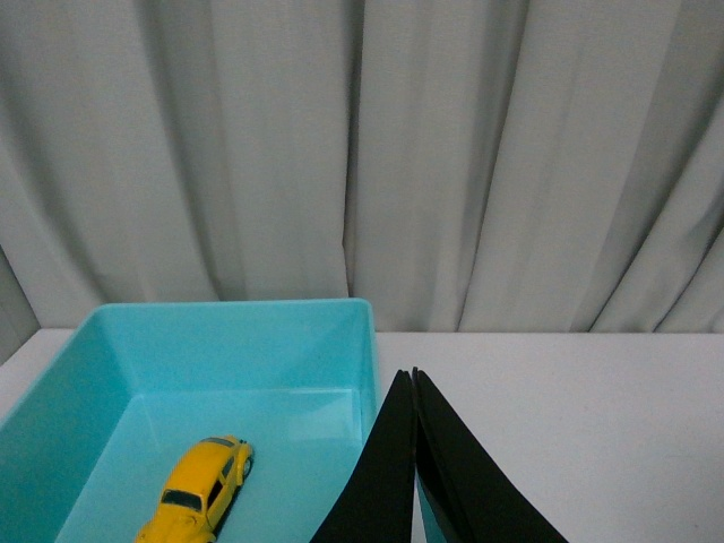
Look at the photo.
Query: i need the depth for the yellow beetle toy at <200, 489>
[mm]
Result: Approx. 304 mm.
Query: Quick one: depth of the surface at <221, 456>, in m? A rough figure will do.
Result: Approx. 0.33 m.
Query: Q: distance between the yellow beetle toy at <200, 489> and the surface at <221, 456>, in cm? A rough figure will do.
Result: Approx. 3 cm.
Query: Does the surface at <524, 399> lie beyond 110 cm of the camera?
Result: No.
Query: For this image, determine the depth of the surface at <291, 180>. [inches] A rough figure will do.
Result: Approx. 16 in.
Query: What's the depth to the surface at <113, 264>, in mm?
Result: Approx. 476 mm.
